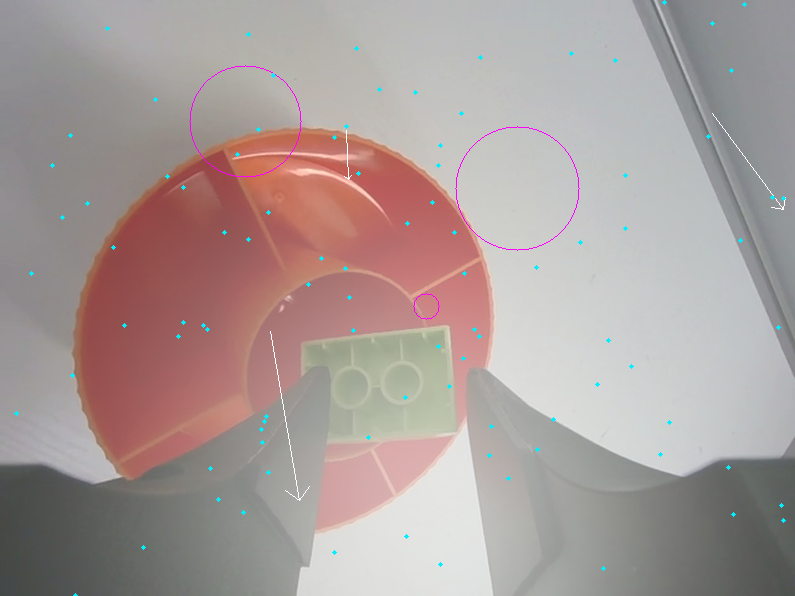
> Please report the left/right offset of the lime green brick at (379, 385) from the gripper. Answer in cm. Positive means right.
-0.5
